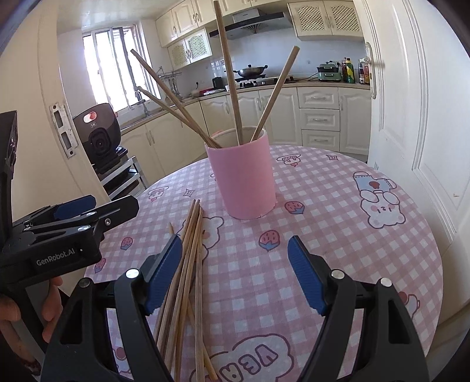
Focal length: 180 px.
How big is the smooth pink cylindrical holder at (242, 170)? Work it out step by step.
Physical size ~ 12.9 cm
Edge pixels: (234, 129), (251, 218)
Size in pixels = sqrt((251 - 234)**2 + (218 - 129)**2) = 91 px
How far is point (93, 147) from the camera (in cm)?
64.7
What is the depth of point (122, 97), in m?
1.745
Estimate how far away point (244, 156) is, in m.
0.197
